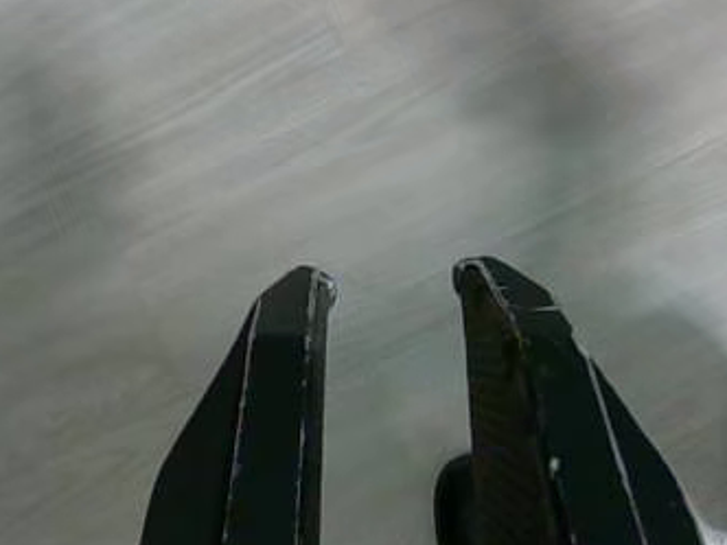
1. Quick one: depth of the spot at x=719, y=379, in meters? No need to be exact.
0.67
2. Could you estimate how far the pale wood-look floor at x=283, y=68 is from the camera, in meters? No need to be exact.
0.69
3. Let me know the depth of the spot at x=270, y=3. Answer in meters. No need to be exact.
0.69
4. From the camera, how far is the spot at x=714, y=500, in meters? No need to be exact.
0.67
5. please estimate depth for the spot at x=697, y=465
Answer in meters. No need to be exact.
0.67
6. Give me the range from the camera to the spot at x=563, y=136. Answer in meters. No need to be exact.
0.68
7. depth of the spot at x=460, y=495
Answer in meters. No need to be exact.
0.65
8. Report the depth value at the spot at x=423, y=489. Answer in meters. No need to be exact.
0.68
